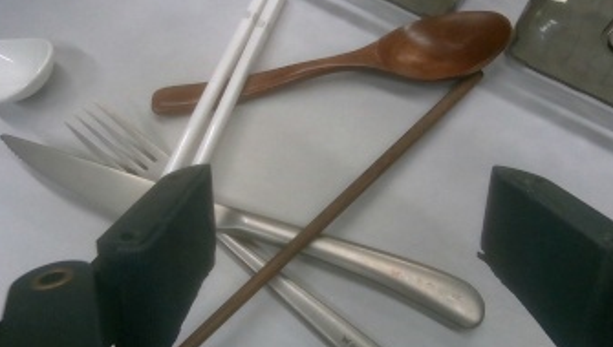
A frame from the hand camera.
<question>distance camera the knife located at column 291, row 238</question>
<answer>0.173 metres</answer>
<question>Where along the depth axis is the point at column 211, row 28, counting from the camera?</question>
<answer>0.228 metres</answer>
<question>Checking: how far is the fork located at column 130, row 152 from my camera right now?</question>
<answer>0.202 metres</answer>
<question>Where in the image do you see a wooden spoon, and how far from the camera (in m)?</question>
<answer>column 419, row 44, 0.193 metres</answer>
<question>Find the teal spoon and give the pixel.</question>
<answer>teal spoon not found</answer>
